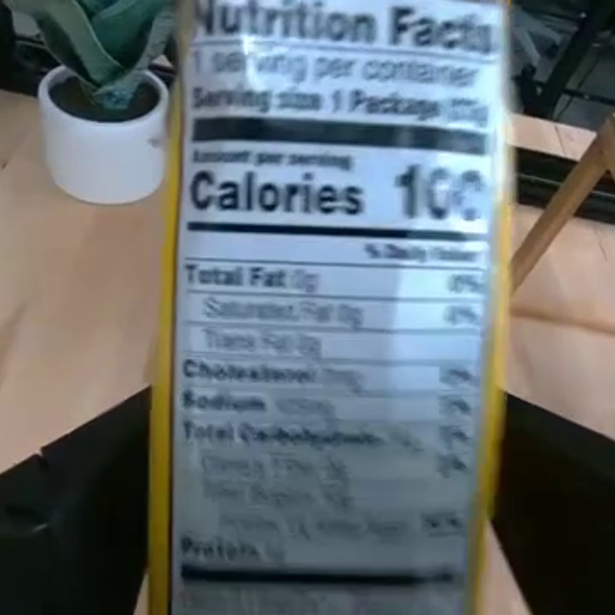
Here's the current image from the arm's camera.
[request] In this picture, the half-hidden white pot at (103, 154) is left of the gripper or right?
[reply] left
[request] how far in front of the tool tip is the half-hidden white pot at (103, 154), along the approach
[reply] 13.0 inches
